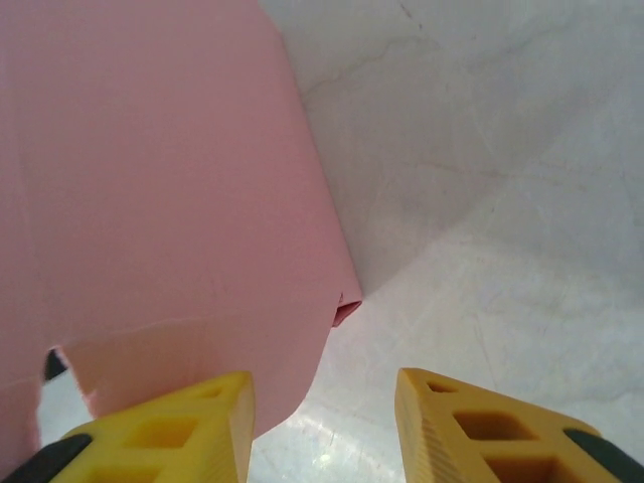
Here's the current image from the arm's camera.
In the real scene, pixel (343, 151) and pixel (465, 341) are separated by ten centimetres, point to point.
The distance between the lens and pixel (343, 151) is nineteen centimetres.
The estimated depth of pixel (506, 245) from the camera is sixteen centimetres.
The nearer to the camera, of pixel (482, 51) and pixel (609, 282), is pixel (609, 282).
